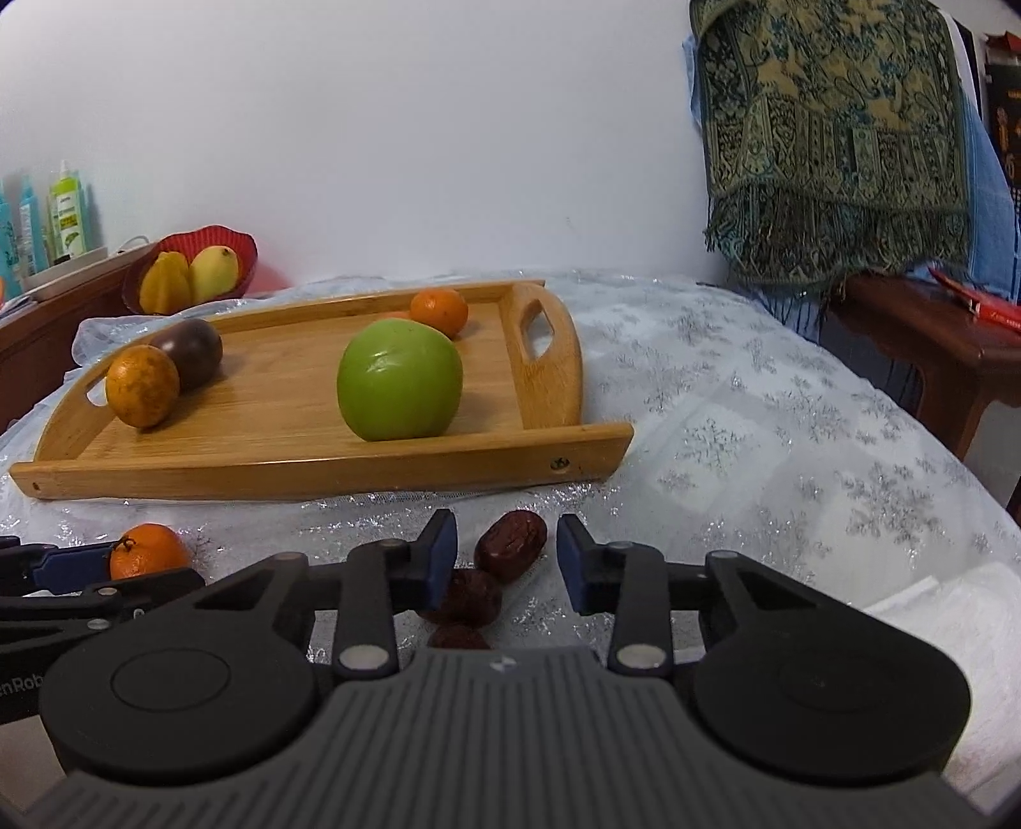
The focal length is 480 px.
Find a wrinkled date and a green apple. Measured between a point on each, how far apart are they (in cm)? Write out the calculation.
Wrinkled date: pixel (512, 545), depth ≈ 15.2 cm
Green apple: pixel (399, 375), depth ≈ 19.3 cm
Offset across the image ≈ 7.5 cm
Depth offset = 19.3 − 15.2 = 4.1 cm
Distance = √(offset across the image² + depth offset²) = √(7.5² + 4.1²) = 8.5 cm
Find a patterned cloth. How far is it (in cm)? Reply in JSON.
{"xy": [834, 131], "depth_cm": 51.0}
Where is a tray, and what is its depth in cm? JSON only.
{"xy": [263, 433], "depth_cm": 24.3}
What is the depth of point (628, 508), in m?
0.196
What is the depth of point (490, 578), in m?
0.147
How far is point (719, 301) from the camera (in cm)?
48.4
